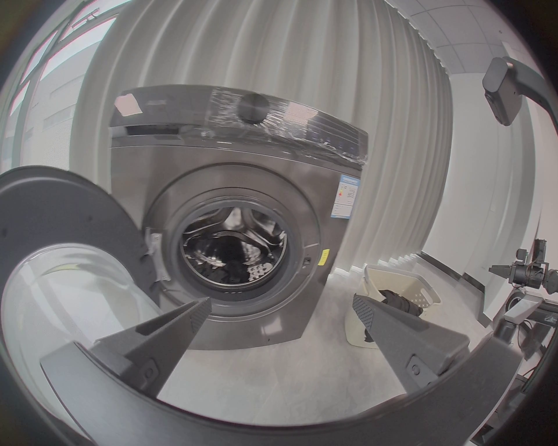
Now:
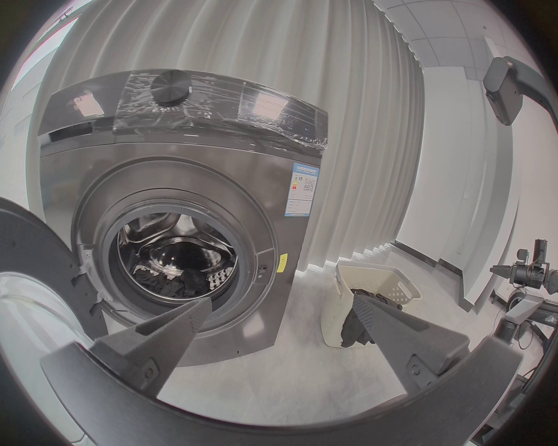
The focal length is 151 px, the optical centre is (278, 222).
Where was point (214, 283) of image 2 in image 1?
[253, 275]
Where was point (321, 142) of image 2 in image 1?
[363, 158]
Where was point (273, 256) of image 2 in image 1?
[317, 250]
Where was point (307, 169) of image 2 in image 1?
[350, 180]
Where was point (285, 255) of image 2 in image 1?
[327, 250]
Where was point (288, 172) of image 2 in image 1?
[336, 182]
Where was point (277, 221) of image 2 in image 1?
[324, 221]
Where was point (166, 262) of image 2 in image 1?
[209, 254]
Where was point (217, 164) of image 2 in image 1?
[285, 172]
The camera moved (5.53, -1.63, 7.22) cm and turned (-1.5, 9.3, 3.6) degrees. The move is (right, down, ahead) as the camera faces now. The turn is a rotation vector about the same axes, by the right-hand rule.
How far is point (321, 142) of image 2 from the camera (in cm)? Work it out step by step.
In image 1: (363, 158)
Lens distortion: too large to triangulate
Depth by eye ≈ 27.2 cm
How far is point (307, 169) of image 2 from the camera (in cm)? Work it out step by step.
In image 1: (350, 180)
Lens distortion: too large to triangulate
Depth by eye ≈ 29.2 cm
